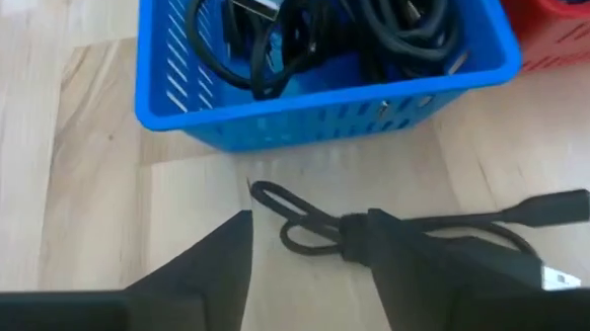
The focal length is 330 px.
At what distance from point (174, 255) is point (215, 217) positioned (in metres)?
0.023

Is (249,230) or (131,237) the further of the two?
(131,237)

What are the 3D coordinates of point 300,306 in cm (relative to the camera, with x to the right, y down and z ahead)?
(0.2, 5.6, 12.9)

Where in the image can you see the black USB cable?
(417, 229)

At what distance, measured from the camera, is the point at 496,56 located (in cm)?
9.8

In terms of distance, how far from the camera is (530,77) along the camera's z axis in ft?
0.516

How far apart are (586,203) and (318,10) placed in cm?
11.1

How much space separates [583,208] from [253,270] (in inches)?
4.66

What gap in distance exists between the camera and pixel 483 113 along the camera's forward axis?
0.501 ft

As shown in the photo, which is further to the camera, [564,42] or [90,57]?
[90,57]

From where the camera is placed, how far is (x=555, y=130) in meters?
0.149

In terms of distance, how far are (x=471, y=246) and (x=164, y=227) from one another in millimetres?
125

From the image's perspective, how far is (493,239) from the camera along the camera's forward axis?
13.2 centimetres

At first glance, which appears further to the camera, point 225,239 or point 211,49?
point 211,49

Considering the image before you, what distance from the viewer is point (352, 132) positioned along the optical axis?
14.2 cm

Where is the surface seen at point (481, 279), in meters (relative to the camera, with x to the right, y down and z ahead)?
(0.036, 0.022, 0.064)

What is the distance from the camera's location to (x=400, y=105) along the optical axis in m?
0.114

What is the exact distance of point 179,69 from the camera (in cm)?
12.3
